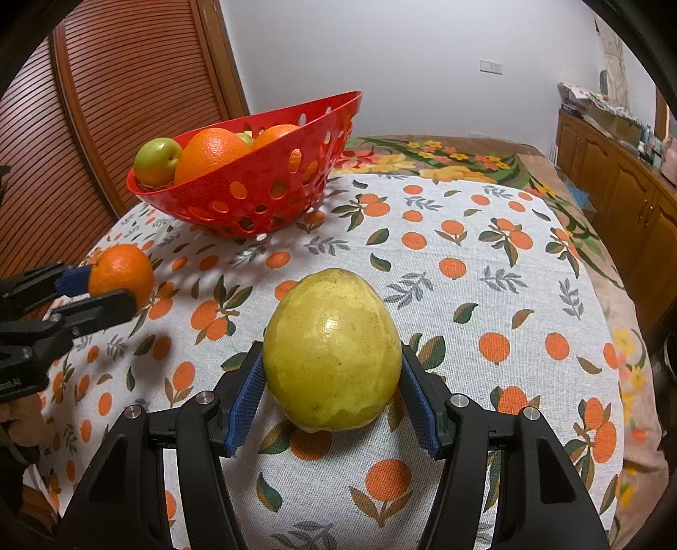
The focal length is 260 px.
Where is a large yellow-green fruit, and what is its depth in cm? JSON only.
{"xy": [332, 352], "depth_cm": 8.5}
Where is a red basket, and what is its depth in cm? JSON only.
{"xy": [254, 195], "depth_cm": 17.3}
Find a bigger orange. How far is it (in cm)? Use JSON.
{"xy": [212, 147], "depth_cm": 17.9}
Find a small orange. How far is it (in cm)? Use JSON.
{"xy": [121, 266], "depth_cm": 10.8}
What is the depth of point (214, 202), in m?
0.17
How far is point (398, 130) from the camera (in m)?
1.75
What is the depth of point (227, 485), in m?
0.10
